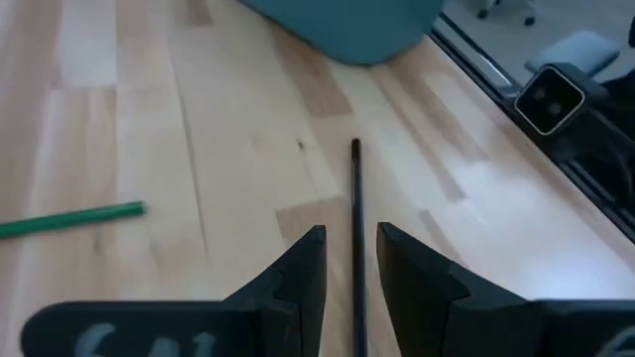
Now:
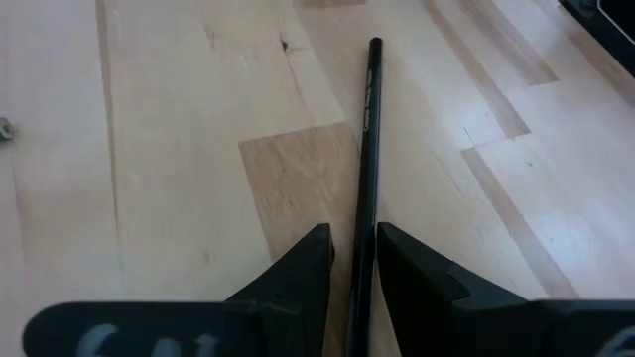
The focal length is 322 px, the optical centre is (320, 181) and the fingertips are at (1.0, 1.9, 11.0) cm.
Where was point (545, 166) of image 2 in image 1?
[476, 220]
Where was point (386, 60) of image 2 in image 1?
[364, 154]
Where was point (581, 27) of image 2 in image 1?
[509, 119]
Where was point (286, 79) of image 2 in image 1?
[301, 168]
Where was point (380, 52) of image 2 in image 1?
[359, 149]
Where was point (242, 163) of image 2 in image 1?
[277, 223]
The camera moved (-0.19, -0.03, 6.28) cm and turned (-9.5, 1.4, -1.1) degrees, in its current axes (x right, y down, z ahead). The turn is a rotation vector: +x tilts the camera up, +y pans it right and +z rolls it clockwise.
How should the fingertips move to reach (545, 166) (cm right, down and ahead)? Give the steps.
Match in image 1: (476, 220)
Lens distortion: small
Corrected for the turn = (476, 220) rotated by (9.5, -1.4, 1.1) degrees = (465, 169)
Disparity in x = 465 − 545 = -80 px
Pixels from centre = 465 − 320 = 145 px
Depth = (focal length × move right − pixels from centre × move ahead) ÷ disparity = (322 × (-0.19) − 145 × 6.28) ÷ (-80) = (-61.18 − 910.6) ÷ (-80) = -971.78 ÷ (-80) = 12.1 cm
Right of the camera = (x − centre x) × depth ÷ focal length = (545 − 320) × 12.1 ÷ 322 = 8.5 cm
Down from the camera = (y − centre y) × depth ÷ focal length = (166 − 181) × 12.1 ÷ 322 = -0.6 cm
From the fingertips = (right, down, depth) − fingertips = (8.5, -0.6, 12.1) − (1.0, 1.9, 11.0) = (7.5, -2.5, 1.1) cm
Between the fingers? no
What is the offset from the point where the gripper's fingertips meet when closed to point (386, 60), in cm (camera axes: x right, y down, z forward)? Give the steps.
Match in image 1: (364, 154)
Lens distortion: small
Corrected for the turn = (364, 154) rotated by (9.5, -1.4, 1.1) degrees = (358, 100)
Disparity in y = 100 − 60 = 40 px
Pixels from centre = 100 − 181 = -81 px
Depth = (focal length × move down − pixels from centre × move ahead) ÷ disparity = (322 × (-0.03) − (-81) × 6.28) ÷ 40 = (-9.66 − (-508.68)) ÷ 40 = 499.02 ÷ 40 = 12.5 cm
Right of the camera = (x − centre x) × depth ÷ focal length = (386 − 320) × 12.5 ÷ 322 = 2.6 cm
Down from the camera = (y − centre y) × depth ÷ focal length = (60 − 181) × 12.5 ÷ 322 = -4.7 cm
From the fingertips = (right, down, depth) − fingertips = (2.6, -4.7, 12.5) − (1.0, 1.9, 11.0) = (1.6, -6.6, 1.5) cm
Between the fingers? no
